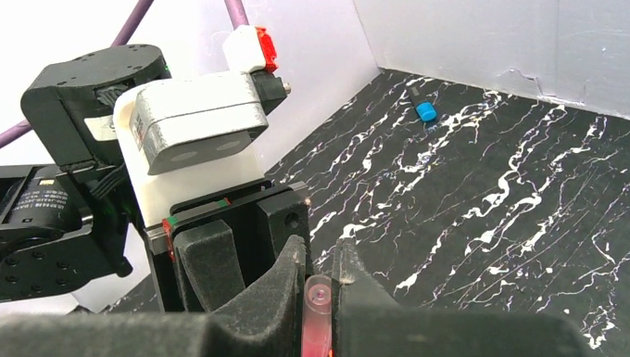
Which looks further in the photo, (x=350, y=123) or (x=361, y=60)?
(x=361, y=60)

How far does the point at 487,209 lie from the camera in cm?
49.6

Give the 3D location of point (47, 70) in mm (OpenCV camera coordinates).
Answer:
(-135, -54, 214)

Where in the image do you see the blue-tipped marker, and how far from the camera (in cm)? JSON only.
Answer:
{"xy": [423, 109], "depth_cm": 67.3}

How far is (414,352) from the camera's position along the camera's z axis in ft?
0.099

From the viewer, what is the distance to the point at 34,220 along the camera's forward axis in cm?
22.9

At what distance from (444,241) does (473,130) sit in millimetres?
212

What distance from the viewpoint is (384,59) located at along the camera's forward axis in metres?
0.853

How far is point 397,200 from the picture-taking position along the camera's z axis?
0.573 m

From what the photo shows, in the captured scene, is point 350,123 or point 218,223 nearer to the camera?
point 218,223

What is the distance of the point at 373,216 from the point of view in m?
0.571

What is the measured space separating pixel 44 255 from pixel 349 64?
0.715m

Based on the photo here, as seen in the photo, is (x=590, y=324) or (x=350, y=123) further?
(x=350, y=123)

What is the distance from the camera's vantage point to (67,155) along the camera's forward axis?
0.716 feet

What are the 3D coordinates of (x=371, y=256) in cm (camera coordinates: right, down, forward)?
(7.4, 10.3, 52.3)

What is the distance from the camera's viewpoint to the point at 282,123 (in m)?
0.790

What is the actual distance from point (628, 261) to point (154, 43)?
680 mm

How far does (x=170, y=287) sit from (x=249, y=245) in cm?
4.3
